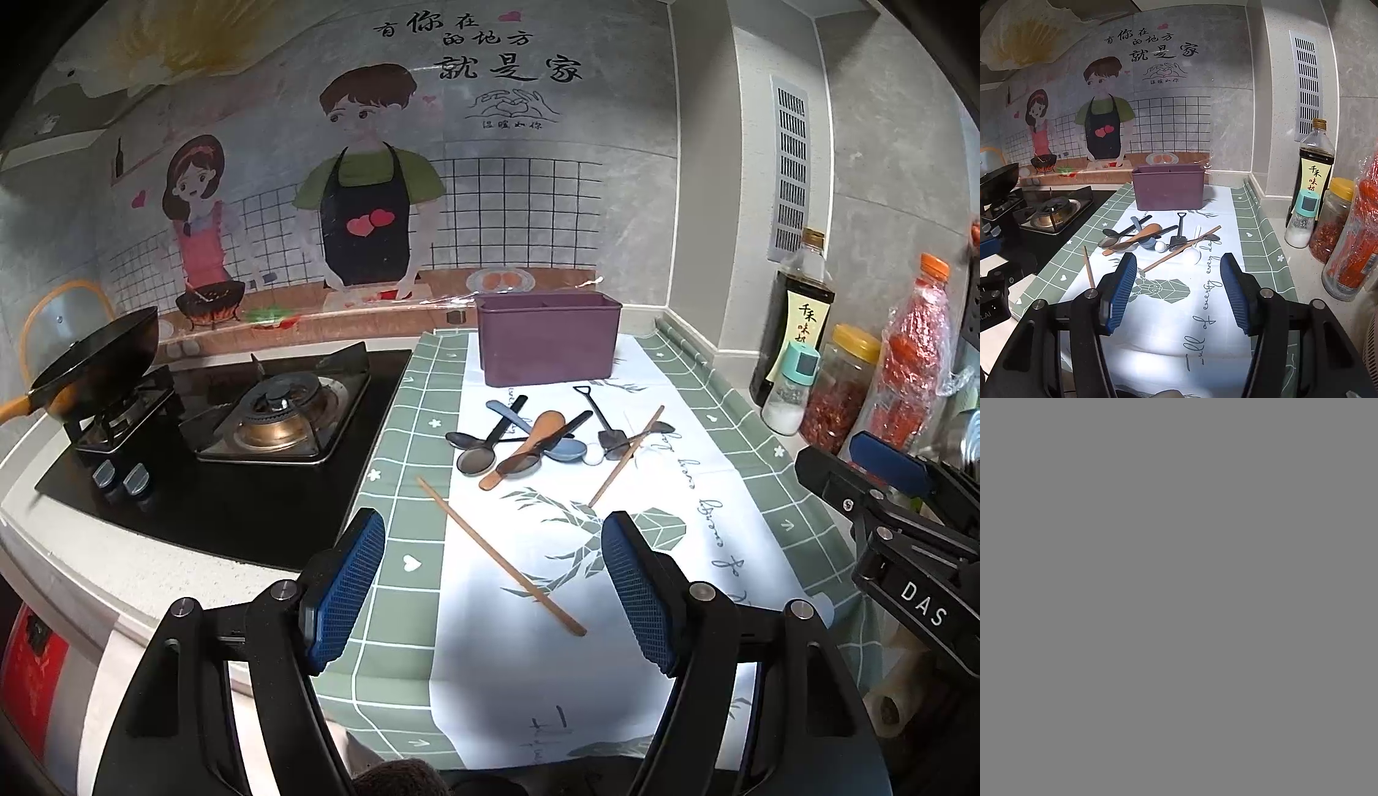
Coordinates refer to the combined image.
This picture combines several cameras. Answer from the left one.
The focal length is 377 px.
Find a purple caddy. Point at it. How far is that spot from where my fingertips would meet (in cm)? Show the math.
Where the fingertips would meet: at (490, 511), depth ≈ 13.1 cm
Purple caddy: at (547, 338), depth ≈ 46.8 cm
Forward = object depth − fingertip depth = 46.8 − 13.1 = 33.7 cm
Right of the fingertips ≈ 7.1 cm
Down from the fingertips ≈ -13.0 cm
Total distance = √(forward² + right² + down²) = √(33.7² + 7.1² + (-13.0)²) = 36.8 cm
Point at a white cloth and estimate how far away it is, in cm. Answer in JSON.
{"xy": [673, 491], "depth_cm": 32.7}
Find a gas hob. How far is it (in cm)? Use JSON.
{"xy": [276, 417], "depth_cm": 38.9}
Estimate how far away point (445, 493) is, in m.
0.34
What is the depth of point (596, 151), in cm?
49.4
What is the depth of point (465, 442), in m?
0.40
